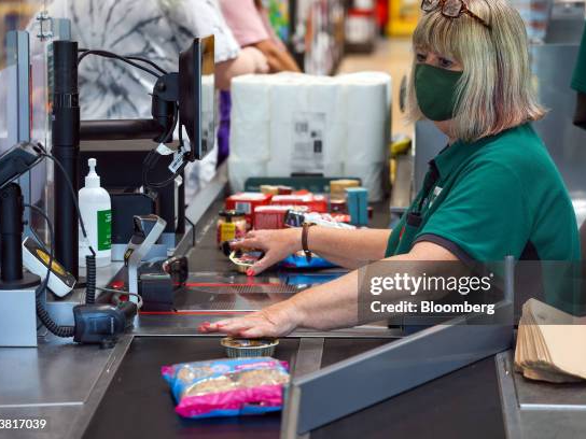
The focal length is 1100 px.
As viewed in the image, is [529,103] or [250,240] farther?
[250,240]

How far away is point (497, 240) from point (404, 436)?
2.24 feet

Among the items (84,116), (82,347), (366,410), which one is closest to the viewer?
(366,410)

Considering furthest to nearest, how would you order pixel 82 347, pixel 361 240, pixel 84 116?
pixel 84 116, pixel 361 240, pixel 82 347

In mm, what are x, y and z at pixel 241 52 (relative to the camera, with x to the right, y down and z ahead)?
(-225, -737, 4857)

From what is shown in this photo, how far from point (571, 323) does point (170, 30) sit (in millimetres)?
2504

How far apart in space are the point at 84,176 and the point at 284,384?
49.7 inches

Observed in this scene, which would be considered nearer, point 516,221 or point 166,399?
point 166,399

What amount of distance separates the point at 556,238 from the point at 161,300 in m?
0.95

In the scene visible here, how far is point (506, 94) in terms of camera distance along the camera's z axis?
2.50 meters

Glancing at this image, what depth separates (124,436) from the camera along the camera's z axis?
1.88 m

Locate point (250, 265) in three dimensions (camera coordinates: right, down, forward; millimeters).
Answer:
(-122, 132, 3173)

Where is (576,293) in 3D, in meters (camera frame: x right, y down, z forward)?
(0.60, 0.15, 2.31)

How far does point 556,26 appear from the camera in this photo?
495cm

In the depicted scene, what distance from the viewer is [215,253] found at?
11.3 ft

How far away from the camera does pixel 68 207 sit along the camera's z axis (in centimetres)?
259

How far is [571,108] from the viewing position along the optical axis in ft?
14.8

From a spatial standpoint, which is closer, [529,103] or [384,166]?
[529,103]

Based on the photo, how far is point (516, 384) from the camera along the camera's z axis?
2.09 meters

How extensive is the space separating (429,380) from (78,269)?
0.99 meters

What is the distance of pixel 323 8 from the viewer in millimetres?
10866

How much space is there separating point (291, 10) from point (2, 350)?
6.39 m

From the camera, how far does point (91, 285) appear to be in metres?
2.45
